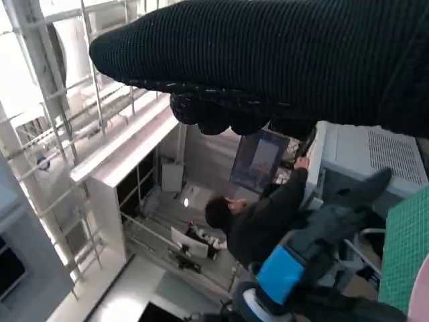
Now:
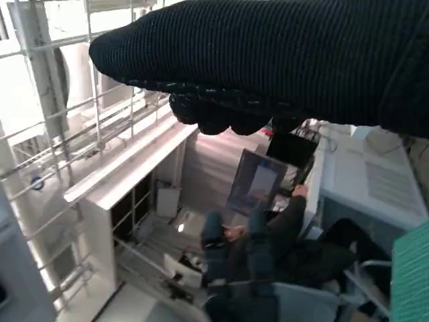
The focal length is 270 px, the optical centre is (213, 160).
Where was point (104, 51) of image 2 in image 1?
on the gripper
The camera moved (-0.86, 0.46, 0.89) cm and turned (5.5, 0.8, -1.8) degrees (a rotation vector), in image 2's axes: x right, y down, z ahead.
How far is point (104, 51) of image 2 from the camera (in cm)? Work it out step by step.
In image 1: it moves with the camera, so can't triangulate
Depth by eye ≈ 7.5 cm
